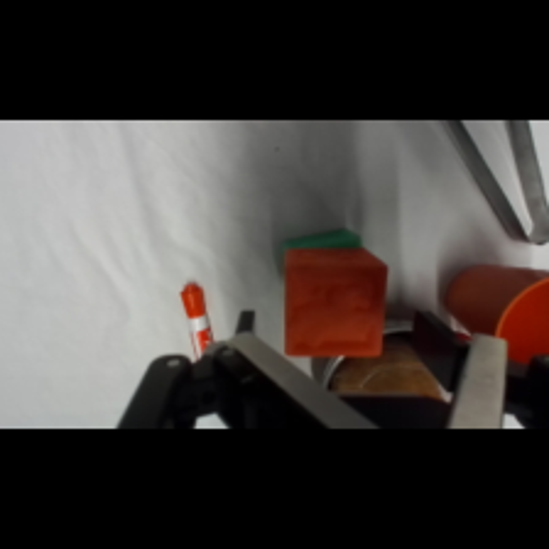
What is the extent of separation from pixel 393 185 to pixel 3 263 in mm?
349

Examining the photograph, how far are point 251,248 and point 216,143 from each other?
90 mm

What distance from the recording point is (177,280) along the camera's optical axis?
268 mm

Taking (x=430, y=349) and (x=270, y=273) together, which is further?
(x=270, y=273)

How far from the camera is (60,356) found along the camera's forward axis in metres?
0.288

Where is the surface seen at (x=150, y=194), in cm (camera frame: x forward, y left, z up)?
(25.1, 10.6, 7.1)

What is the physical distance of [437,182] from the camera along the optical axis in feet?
0.805

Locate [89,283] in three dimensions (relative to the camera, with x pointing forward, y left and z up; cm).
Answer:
(27.0, 16.9, -0.4)

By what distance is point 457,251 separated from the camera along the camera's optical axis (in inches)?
10.17

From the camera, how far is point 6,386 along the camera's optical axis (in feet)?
0.972

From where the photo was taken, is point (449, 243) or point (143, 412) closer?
point (143, 412)

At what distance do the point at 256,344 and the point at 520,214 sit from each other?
26.9cm

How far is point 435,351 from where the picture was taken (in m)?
0.130

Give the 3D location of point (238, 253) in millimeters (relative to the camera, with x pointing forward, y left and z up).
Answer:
(261, 32, 22)

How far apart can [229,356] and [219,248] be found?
167 mm

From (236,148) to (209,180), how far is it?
3.4cm

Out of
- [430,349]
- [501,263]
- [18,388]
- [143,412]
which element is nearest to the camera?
[143,412]

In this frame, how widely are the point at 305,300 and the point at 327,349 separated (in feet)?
0.106

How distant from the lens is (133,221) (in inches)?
10.08

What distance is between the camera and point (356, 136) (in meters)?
0.238

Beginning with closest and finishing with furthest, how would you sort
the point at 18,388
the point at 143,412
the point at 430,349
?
the point at 143,412, the point at 430,349, the point at 18,388

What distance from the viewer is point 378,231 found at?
0.837 feet

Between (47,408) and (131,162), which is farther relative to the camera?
(47,408)
